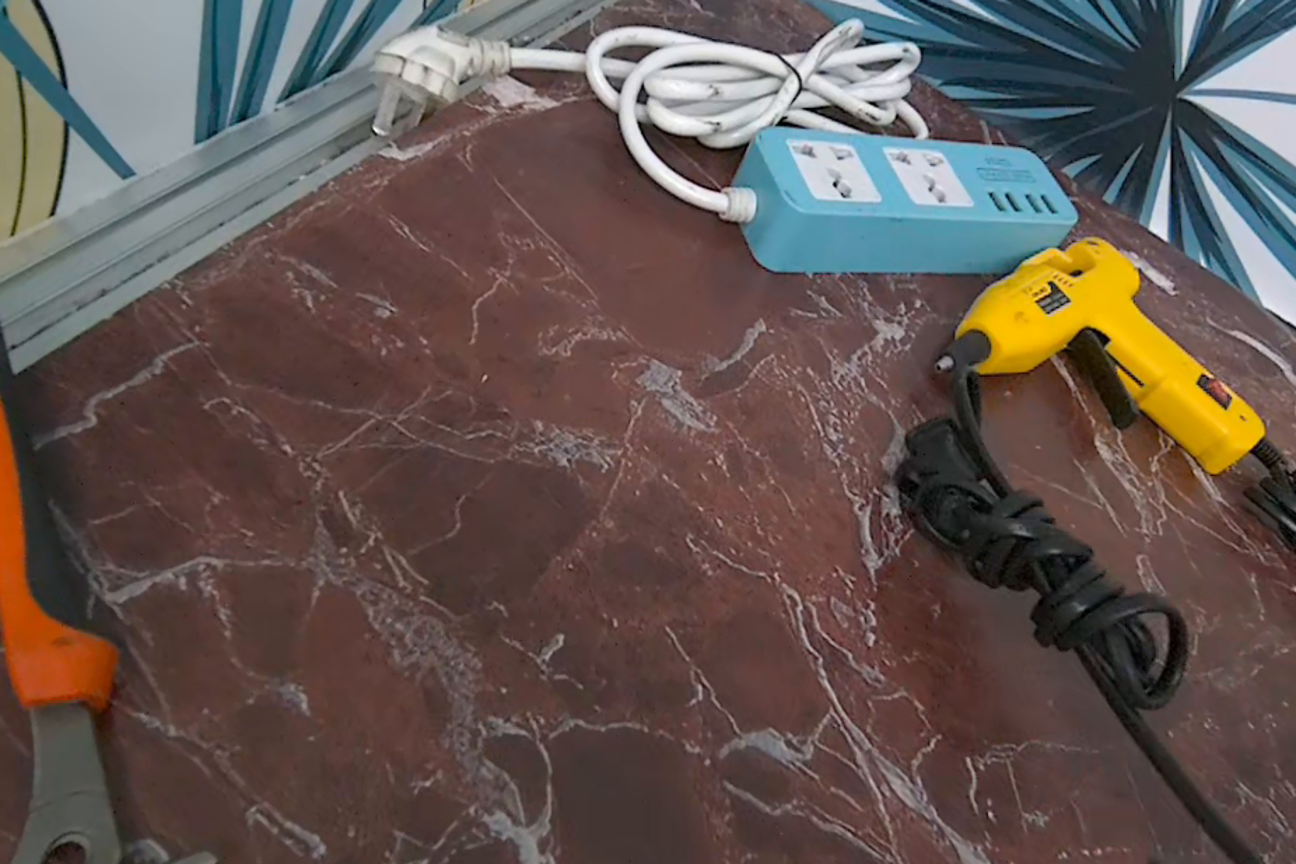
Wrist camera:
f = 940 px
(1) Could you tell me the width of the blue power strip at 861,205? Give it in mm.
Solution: Roughly 56 mm
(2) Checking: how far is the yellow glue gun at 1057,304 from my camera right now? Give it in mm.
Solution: Roughly 389 mm
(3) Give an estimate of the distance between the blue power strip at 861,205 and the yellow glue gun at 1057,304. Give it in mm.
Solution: Roughly 91 mm
